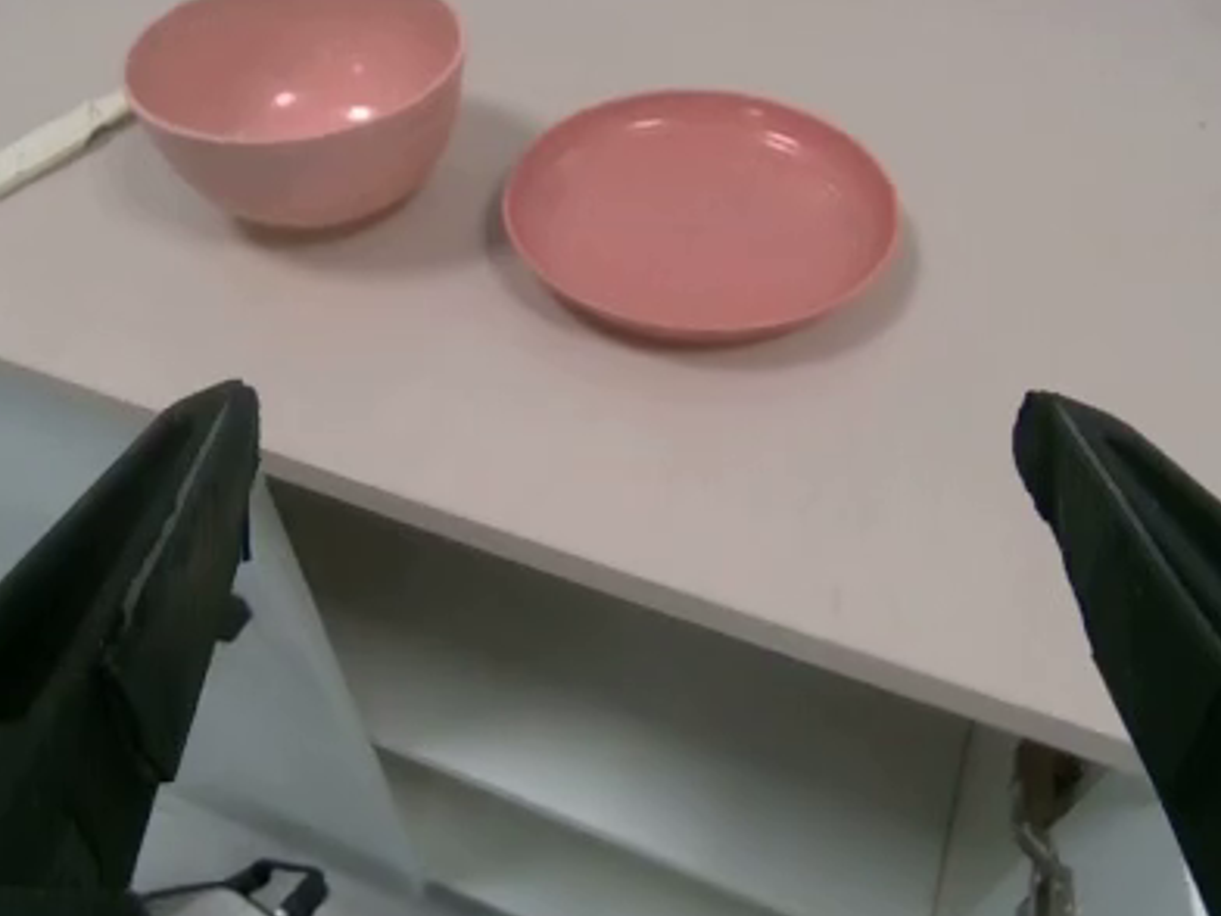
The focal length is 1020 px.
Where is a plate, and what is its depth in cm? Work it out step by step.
Location: (696, 207)
Endpoints: (503, 218), (898, 218)
Size in pixels = 898 - 503 = 395 px
True size ≈ 18.6 cm
Distance from the camera = focal length · true size / size in pixels = 1020 · 18.6 / 395 = 48.0 cm
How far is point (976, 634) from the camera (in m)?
0.357
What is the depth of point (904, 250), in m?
0.502
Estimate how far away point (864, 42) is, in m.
0.643
